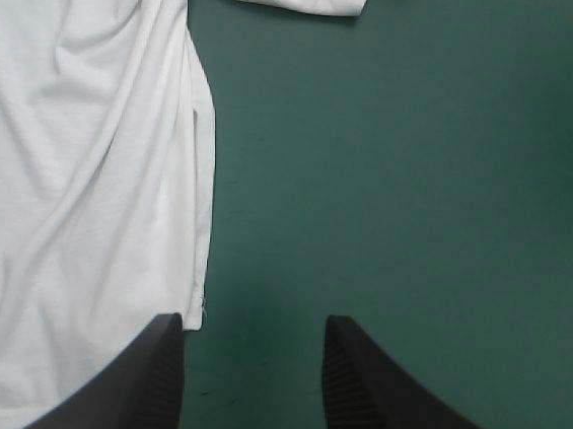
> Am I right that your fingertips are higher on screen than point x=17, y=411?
yep
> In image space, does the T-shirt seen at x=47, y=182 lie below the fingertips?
nope
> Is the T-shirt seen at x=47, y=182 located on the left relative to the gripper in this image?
yep
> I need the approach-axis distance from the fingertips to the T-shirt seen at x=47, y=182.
about 233 mm
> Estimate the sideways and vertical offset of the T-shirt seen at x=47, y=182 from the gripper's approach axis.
141 mm left, 26 mm down
